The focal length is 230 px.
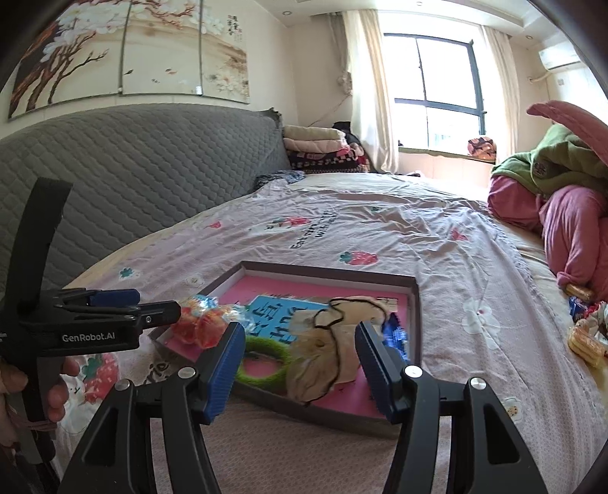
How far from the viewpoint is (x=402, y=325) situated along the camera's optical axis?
26.6 cm

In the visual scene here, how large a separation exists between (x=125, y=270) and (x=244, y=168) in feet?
3.266

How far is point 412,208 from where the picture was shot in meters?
0.690

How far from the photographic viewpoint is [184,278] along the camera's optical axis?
41.5cm

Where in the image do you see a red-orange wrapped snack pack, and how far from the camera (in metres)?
[201, 323], 0.235 metres

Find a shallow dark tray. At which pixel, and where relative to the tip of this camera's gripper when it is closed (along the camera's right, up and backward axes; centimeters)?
(416, 304), offset (14.6, -1.3, -14.2)

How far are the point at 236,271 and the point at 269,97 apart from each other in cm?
218.9

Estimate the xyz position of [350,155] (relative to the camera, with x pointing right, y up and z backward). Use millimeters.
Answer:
(403, 906, -1735)

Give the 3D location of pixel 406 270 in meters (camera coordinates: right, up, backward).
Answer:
(0.188, -0.008, -0.392)

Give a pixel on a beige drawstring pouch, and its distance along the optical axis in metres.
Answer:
(327, 353), 0.148 metres

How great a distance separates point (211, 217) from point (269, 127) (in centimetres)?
120.0

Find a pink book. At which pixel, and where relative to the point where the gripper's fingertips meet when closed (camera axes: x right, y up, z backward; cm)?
(258, 289), offset (-7.3, -0.2, -25.5)

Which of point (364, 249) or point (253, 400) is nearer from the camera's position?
point (253, 400)

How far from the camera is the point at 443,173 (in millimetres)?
2232

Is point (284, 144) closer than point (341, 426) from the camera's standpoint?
No

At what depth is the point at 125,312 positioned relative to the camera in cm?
11.8

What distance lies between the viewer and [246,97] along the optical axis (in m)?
1.527

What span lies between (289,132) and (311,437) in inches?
79.68

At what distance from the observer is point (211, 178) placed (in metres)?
1.035

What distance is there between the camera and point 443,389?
0.065m

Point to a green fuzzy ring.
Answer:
[266,359]

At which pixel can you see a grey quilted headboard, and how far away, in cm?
[133, 171], 64.6 cm
